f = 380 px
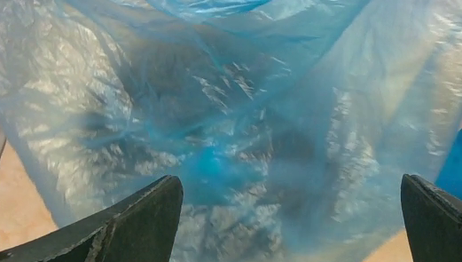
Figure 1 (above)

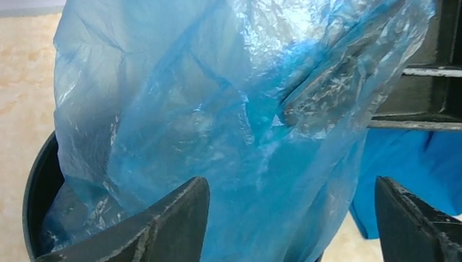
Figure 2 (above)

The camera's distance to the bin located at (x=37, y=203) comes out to 11.1 inches.
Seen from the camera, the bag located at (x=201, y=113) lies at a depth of 6.4 inches.
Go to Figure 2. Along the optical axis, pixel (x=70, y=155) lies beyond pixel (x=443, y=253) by 5.6 inches.
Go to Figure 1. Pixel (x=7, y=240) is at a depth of 19.8 inches.
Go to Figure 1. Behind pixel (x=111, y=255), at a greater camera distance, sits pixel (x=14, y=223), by 16.4 inches.
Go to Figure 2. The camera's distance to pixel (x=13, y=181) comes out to 21.4 inches.
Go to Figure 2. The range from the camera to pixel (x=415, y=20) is 5.2 inches.
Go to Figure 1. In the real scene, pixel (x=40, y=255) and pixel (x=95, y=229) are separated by 0.7 inches, point to point.
